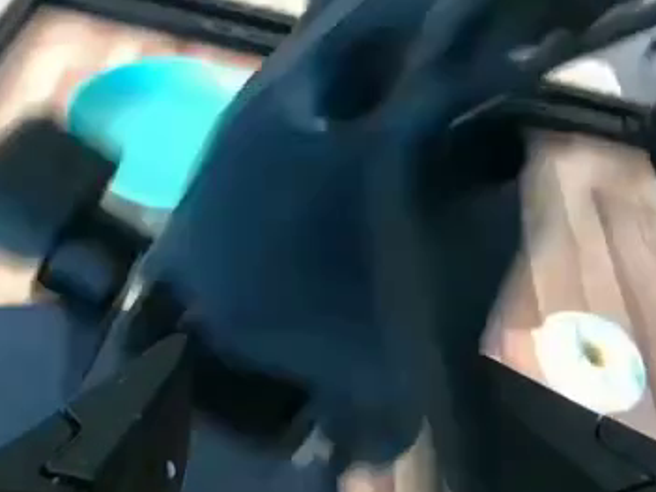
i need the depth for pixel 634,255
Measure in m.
It's roughly 0.618 metres from the lens.
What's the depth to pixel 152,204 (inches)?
Estimated at 19.3 inches.
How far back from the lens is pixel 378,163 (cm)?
Roughly 9.9 centimetres.
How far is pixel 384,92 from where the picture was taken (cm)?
About 9.5 centimetres from the camera.
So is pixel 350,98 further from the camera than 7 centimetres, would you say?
yes
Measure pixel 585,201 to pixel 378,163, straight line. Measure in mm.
Estimated: 609 millimetres.
